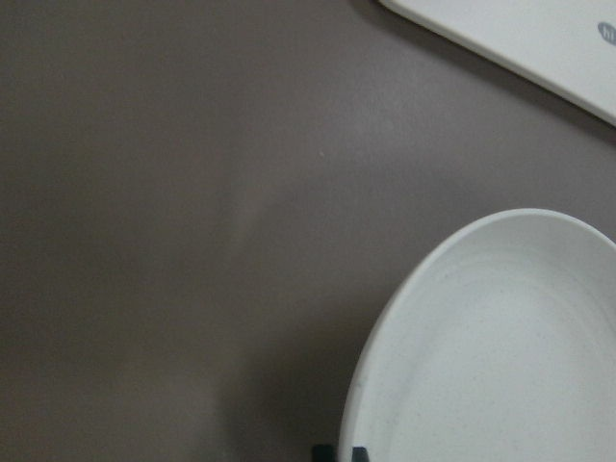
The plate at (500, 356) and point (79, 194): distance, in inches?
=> 7.4in
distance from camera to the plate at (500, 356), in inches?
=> 7.7in
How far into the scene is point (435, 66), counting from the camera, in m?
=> 0.243m
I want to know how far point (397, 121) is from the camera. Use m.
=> 0.229m
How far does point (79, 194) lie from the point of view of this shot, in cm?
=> 17.4cm
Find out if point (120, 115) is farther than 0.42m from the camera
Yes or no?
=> no
